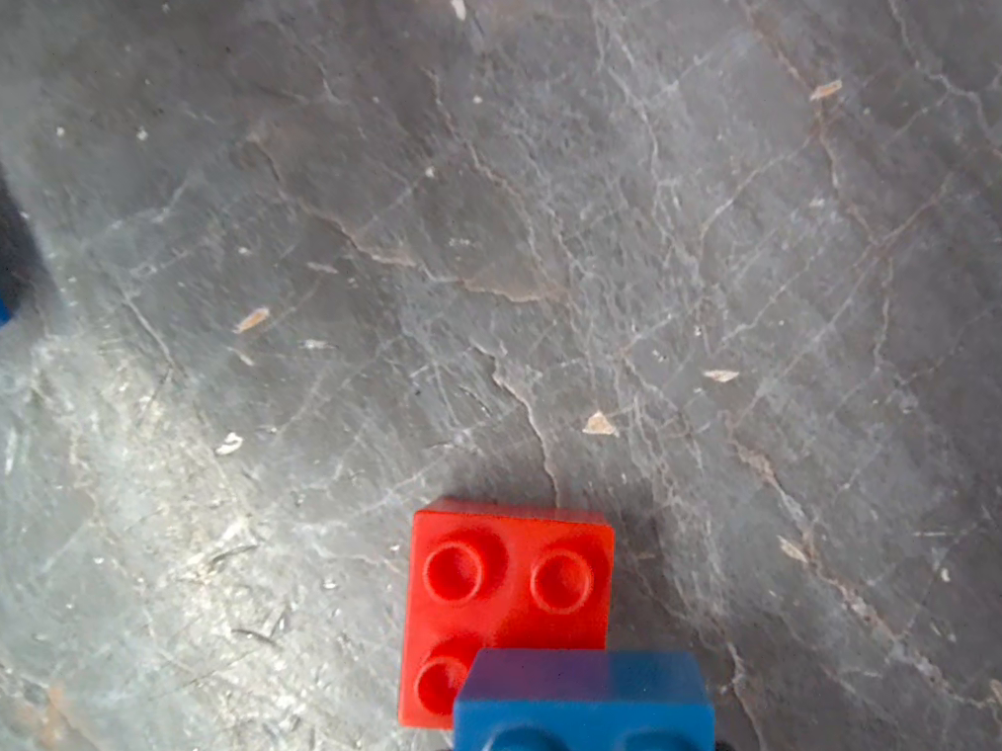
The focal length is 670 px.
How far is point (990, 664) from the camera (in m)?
0.125
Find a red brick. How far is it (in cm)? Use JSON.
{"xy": [511, 574], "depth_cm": 10.4}
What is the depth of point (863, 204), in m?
0.125
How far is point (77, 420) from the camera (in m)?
0.122
